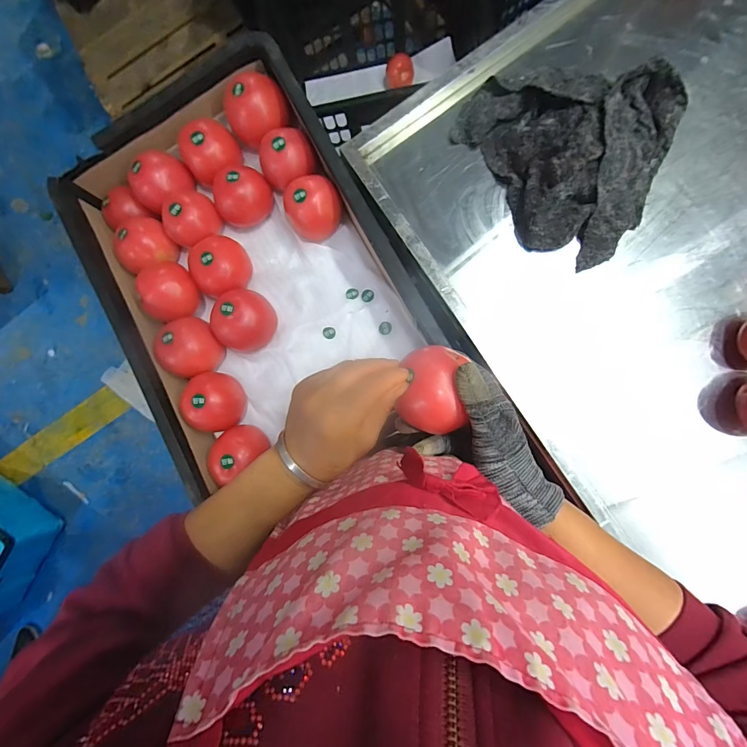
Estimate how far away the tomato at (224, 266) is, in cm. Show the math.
Edge pixels: (187, 266), (252, 266)
Real size ≈ 8.3 cm
Size in the image = 252 − 187 = 65 px
Focal length ≈ 360 px
Depth = focal length × real size / size in the image = 360 × 8.3 / 65 = 46.0 cm
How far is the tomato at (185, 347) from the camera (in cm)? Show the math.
Edge pixels: (153, 351), (225, 351)
Real size ≈ 9.3 cm
Size in the image = 225 − 153 = 72 px
Depth = focal length × real size / size in the image = 360 × 9.3 / 72 = 46.5 cm
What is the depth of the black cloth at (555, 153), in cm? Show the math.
Edge pixels: (449, 138), (674, 138)
Real size ≈ 26.2 cm
Size in the image = 674 − 449 = 225 px
Depth = focal length × real size / size in the image = 360 × 26.2 / 225 = 41.9 cm
